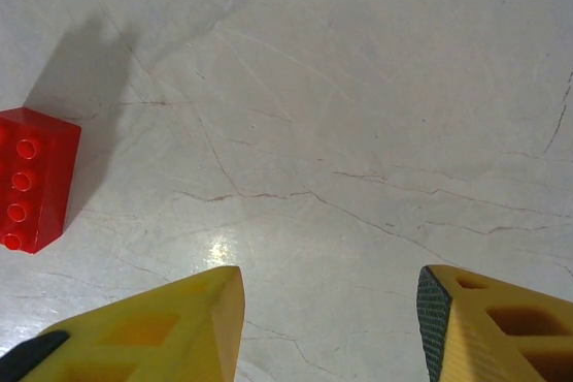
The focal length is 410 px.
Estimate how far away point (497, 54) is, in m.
0.179
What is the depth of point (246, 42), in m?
0.184
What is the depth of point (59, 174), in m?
0.193
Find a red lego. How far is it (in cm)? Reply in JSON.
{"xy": [37, 141], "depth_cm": 17.8}
